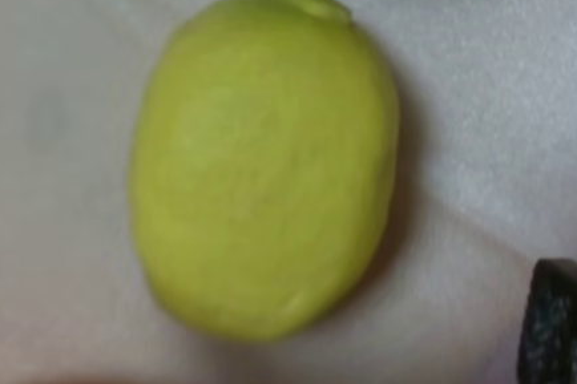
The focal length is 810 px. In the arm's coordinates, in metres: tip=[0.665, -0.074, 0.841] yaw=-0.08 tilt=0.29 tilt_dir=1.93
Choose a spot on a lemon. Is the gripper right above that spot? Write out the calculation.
Lemon: pixel (263, 161)
Going straight down, the gripper lands at: (219, 245)
Gap right in the picture ≈ 0.008 m
Gap up in the picture ≈ 0.018 m
Picture right, in the arm's axes = (cos(yaw), sin(yaw)) = (cos(-0.08), sin(-0.08)) = (0.997, -0.080)
Picture up, in the arm's axes = (-sin(yaw), cos(yaw)) = (0.080, 0.997)
Move = gap right × picture right + gap up × picture up = 0.008 × (0.997, -0.080) + 0.018 × (0.080, 0.997) = (0.009, 0.017) m
Target = tip + move = (0.665, -0.074) + (0.009, 0.017) = (0.674, -0.057) m
Distance to move = √(0.009² + 0.017²) = 0.019 m
Lined up (within 0.02 m)? 0.019 < 0.02, so yes
